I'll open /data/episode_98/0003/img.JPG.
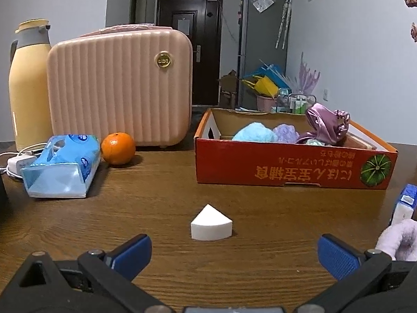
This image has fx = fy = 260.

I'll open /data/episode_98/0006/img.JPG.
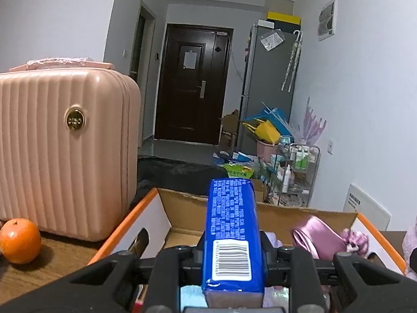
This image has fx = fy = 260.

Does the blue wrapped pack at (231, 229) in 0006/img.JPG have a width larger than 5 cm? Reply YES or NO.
NO
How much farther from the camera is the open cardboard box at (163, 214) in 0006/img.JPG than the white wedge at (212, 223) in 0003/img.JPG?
11.2 cm
